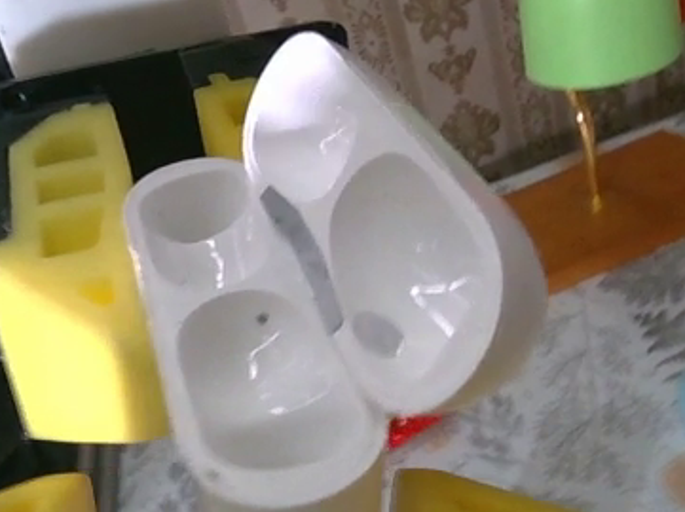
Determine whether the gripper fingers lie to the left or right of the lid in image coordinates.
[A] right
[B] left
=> [B]
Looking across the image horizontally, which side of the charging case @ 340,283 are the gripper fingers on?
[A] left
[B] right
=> [A]
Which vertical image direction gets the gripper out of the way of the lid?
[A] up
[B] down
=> [B]
